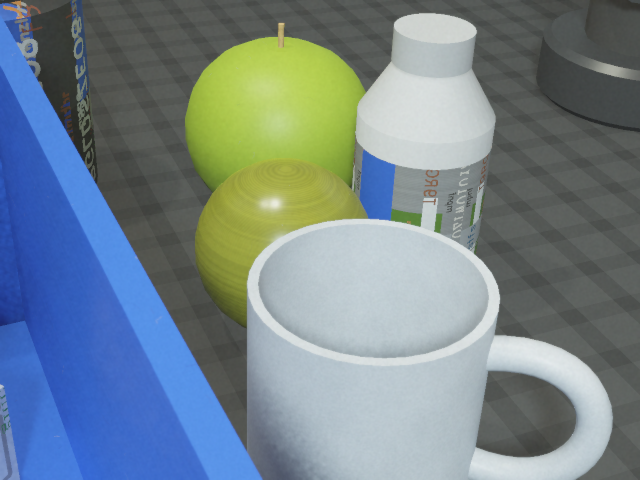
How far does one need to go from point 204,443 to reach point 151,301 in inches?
1.64

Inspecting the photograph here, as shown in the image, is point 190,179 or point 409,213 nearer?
point 409,213

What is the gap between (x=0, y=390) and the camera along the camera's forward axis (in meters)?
0.291

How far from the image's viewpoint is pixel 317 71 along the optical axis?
418mm

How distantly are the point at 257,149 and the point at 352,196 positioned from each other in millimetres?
62

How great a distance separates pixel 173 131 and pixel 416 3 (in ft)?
0.846

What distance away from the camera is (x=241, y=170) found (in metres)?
0.367

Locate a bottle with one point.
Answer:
(426, 132)

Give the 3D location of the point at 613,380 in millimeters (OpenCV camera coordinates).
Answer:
(108, 52, 370)

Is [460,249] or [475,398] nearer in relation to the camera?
[475,398]

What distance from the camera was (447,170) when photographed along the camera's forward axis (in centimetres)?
36.7

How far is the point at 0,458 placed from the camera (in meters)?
0.300

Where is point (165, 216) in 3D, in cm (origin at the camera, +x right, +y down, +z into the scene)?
(-7.0, -1.1, 45.5)

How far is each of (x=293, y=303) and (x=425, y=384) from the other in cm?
6.9

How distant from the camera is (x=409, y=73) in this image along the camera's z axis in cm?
36.2

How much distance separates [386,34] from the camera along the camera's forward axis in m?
0.656

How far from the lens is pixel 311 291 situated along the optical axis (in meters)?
0.318

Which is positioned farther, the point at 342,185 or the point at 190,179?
the point at 190,179
